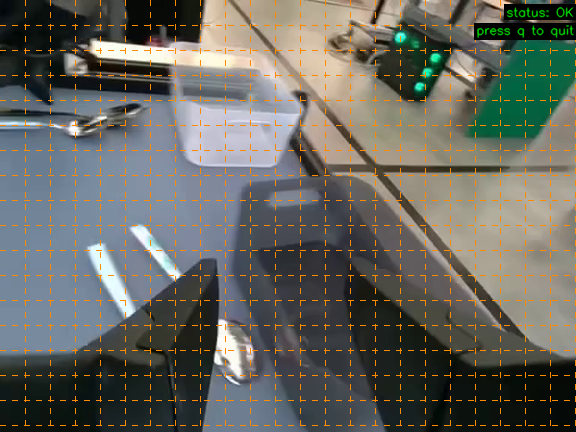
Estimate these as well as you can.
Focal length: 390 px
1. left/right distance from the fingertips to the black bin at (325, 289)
Right: 0.071 m.
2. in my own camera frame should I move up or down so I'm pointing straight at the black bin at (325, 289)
Down.
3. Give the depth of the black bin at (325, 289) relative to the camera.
0.376 m.
